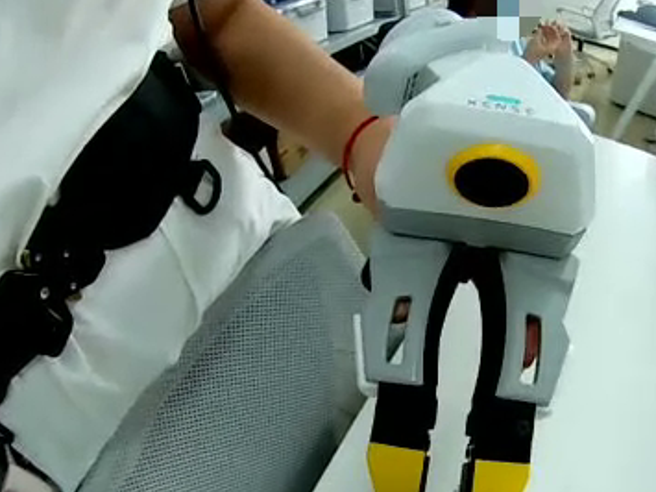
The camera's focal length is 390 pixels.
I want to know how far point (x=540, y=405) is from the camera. 0.113 meters
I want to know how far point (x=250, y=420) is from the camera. 0.311 meters
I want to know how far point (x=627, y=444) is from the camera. 0.233 meters
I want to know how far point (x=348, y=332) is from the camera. 0.366 meters
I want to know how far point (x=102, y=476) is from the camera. 0.229 meters
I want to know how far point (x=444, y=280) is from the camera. 0.147 meters
